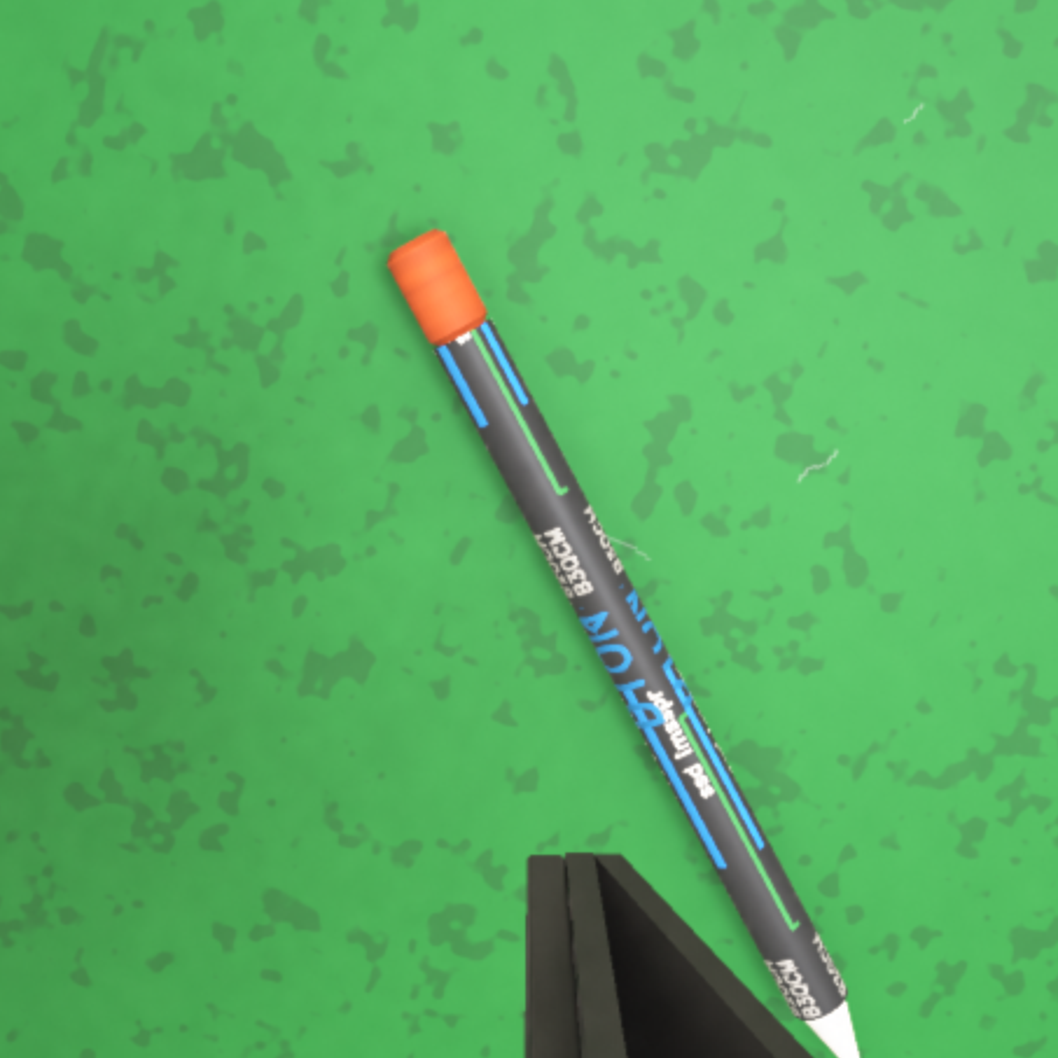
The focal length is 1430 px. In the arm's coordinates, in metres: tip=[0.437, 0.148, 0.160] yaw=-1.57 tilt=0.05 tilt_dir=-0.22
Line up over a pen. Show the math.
Pen: at (622, 634)
Spot straight below the gripper: (372, 568)
Error right in the picture ≈ 0.033 m
Error up in the picture ≈ -0.006 m
Picture right, in the arm's axes = (cos(yaw), sin(yaw)) = (cos(-1.57), sin(-1.57)) = (0.001, -1.000)
Picture up, in the arm's axes = (-sin(yaw), cos(yaw)) = (1.000, 0.001)
Move = error right × picture right + error up × picture up = 0.033 × (0.001, -1.000) + (-0.006) × (1.000, 0.001) = (-0.006, -0.033) m
Target = tip + move = (0.437, 0.148) + (-0.006, -0.033) = (0.431, 0.115) m
Length of the move = √((-0.006)² + (-0.033)²) = 0.034 m
Lined up before the move (within 0.02 m)? 0.034 ≥ 0.02, so no
